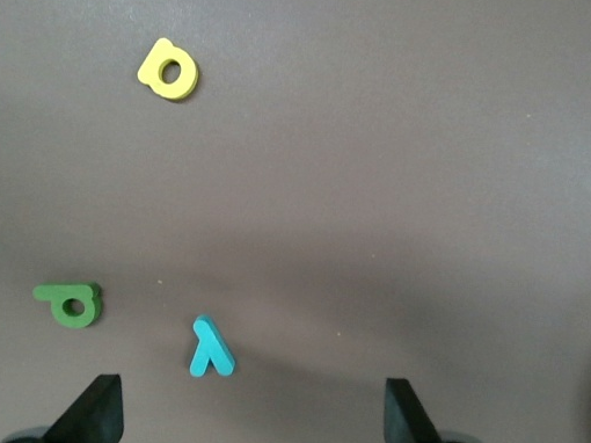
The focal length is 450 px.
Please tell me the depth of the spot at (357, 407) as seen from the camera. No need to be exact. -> ~25 cm.
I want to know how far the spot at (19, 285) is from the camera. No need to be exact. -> ~24 cm.
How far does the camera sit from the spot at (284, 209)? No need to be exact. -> ~24 cm.
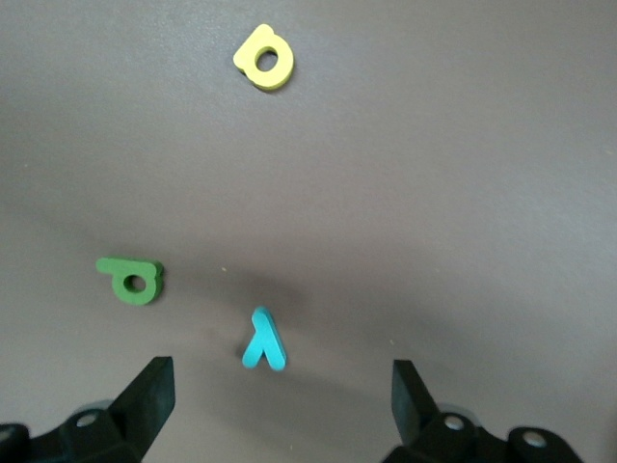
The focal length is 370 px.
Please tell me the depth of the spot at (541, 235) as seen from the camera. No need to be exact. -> ~20 cm.
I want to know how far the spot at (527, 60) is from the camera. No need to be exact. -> ~18 cm.
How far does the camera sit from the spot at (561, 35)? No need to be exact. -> ~18 cm.
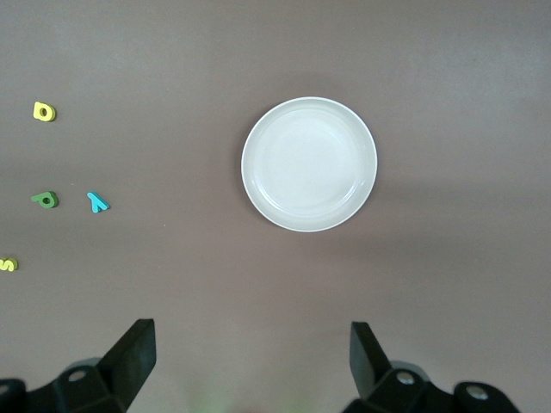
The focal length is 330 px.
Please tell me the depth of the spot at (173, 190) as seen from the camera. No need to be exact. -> ~51 cm.
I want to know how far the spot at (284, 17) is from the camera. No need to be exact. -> ~45 cm.
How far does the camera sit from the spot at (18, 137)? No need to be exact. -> ~49 cm.
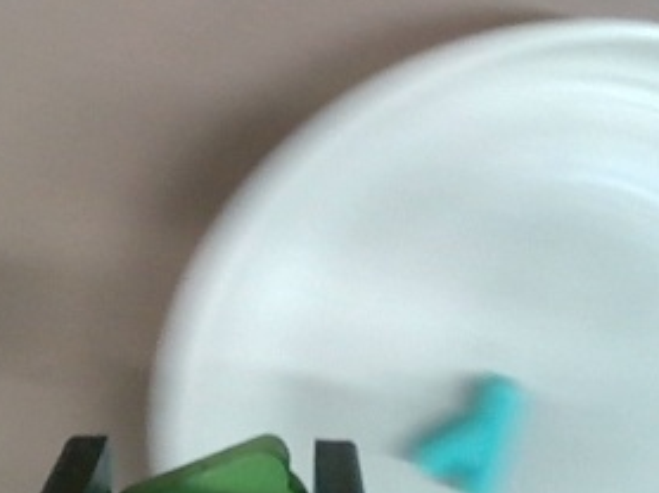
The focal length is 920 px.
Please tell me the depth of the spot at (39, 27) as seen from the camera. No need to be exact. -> ~21 cm.
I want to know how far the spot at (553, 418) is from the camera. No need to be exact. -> ~25 cm.
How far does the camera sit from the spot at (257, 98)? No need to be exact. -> ~22 cm.
